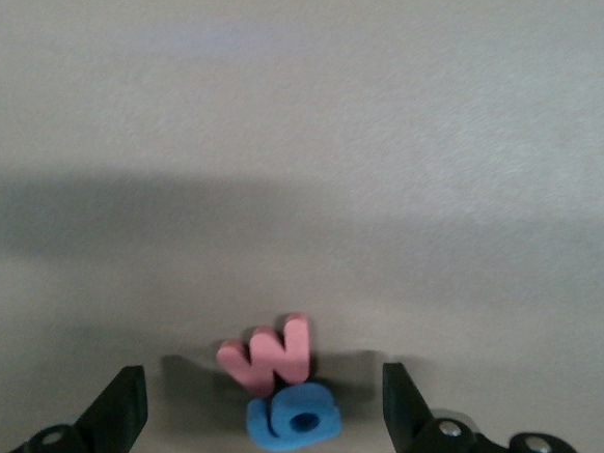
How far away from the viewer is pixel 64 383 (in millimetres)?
161

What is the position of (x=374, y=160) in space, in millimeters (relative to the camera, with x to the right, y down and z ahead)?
(27, -25, 150)

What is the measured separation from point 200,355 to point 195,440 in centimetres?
3.6

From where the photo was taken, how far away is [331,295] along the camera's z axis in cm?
15.5

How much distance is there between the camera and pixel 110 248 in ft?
0.508

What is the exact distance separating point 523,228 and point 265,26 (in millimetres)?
122

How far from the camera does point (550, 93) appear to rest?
146 mm

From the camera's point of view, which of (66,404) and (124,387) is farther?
(66,404)

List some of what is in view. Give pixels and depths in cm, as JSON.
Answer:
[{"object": "red letter", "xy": [267, 357], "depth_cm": 15.1}, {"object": "blue letter", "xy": [292, 420], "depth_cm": 15.3}]

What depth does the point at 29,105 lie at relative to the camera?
0.490ft

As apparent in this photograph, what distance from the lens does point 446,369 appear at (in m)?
0.157

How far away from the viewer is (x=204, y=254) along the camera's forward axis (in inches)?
6.08

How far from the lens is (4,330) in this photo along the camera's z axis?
0.159 metres

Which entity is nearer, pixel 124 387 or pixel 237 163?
pixel 124 387

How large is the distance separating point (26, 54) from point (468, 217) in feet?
0.583

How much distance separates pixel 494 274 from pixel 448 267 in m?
0.017

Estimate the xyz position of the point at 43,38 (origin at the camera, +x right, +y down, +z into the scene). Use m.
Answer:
(-0.098, -0.071, 0.147)
